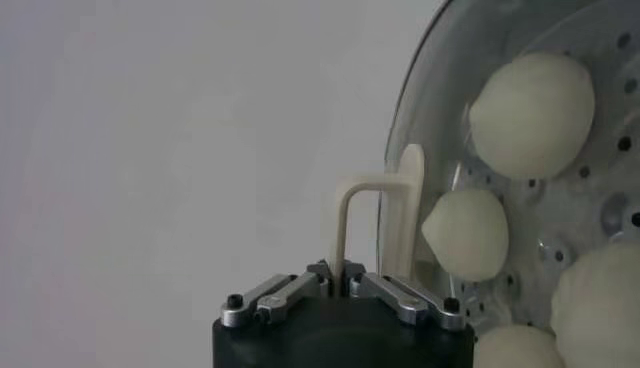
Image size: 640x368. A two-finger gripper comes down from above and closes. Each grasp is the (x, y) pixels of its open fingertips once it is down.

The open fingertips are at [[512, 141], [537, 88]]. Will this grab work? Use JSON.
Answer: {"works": false, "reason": "too_narrow"}

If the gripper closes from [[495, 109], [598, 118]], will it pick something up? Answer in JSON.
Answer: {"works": true}

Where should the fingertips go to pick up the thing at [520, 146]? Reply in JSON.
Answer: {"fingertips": [[492, 172], [588, 54]]}

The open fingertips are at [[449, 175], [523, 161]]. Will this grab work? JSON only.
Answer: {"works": false, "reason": "misses"}

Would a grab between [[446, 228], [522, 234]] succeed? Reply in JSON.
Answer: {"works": true}

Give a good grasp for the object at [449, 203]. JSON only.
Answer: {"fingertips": [[477, 175], [481, 297]]}

